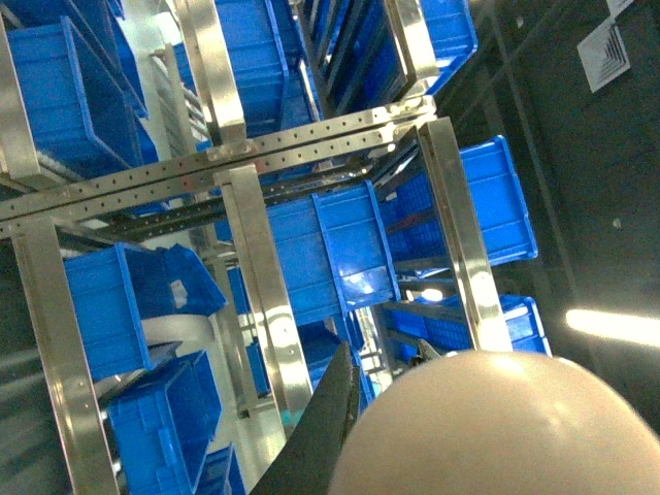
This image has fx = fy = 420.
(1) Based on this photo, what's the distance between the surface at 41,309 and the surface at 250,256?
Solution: Roughly 56.2 centimetres.
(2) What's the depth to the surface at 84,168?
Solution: The camera is 132.4 centimetres from the surface at 84,168.
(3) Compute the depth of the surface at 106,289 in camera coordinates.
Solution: Its depth is about 112.0 centimetres.
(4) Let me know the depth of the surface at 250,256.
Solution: 111.0 centimetres, roughly.
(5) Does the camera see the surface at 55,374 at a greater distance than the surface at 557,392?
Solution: Yes.
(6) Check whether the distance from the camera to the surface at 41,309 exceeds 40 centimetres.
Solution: Yes.
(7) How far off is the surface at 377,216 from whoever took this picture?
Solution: Maybe 119.6 centimetres.
